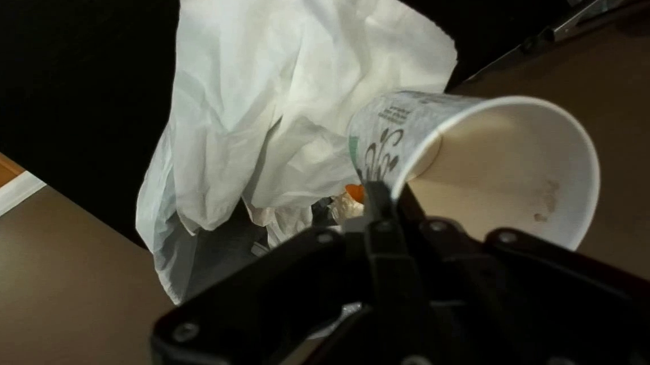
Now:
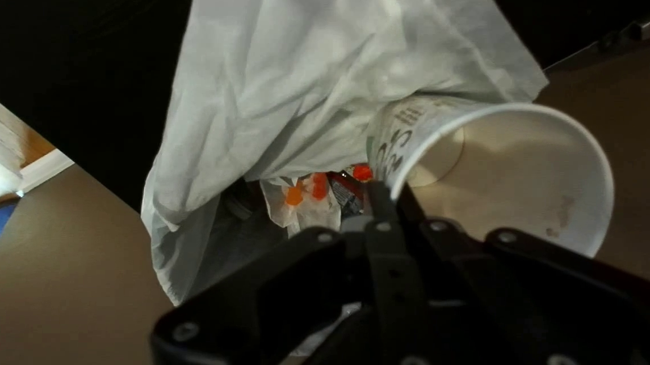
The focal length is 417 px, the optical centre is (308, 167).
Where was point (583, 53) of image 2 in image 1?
[510, 55]
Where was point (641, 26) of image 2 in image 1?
[553, 30]
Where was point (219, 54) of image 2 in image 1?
[203, 79]
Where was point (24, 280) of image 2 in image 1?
out of view
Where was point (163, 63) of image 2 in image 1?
[134, 87]
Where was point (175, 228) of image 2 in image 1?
[172, 231]
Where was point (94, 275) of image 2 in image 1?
[71, 300]
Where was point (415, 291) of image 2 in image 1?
on the gripper
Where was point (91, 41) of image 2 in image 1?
[63, 70]
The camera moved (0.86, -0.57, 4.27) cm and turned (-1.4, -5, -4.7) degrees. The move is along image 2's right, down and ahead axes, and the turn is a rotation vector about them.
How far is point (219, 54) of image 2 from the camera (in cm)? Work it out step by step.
In image 1: (203, 79)
Lens distortion: small
Corrected for the turn = (203, 79) rotated by (1.4, 5, 4.7) degrees = (248, 63)
Parallax in x = 248 - 219 = 29 px
Pixels from centre = 248 - 308 = -60 px
Depth = (focal length * move right - pixels from centre * move ahead) / parallax = (417 * 0.86 - (-60) * 4.27) / 29 = (358.62 - (-256.2)) / 29 = 614.82 / 29 = 21.2 cm
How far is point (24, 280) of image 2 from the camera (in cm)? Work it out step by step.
In image 1: out of view, so can't triangulate
Estimated depth: about 89.9 cm
